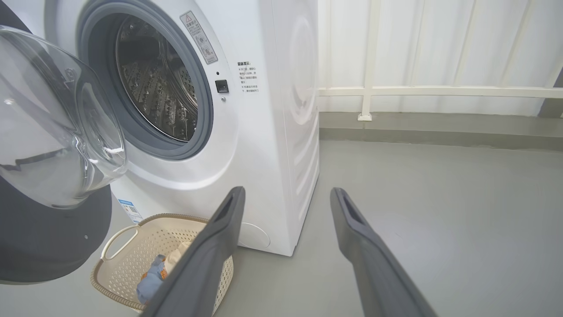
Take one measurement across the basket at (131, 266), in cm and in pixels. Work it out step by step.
True size ≈ 23.8 cm
Edge pixels: (109, 297), (171, 214)
Size in the image = √((171 - 109)² + (297 - 214)²) = 104 px
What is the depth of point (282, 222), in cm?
51.4
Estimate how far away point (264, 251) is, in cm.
61.1
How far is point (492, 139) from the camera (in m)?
0.93
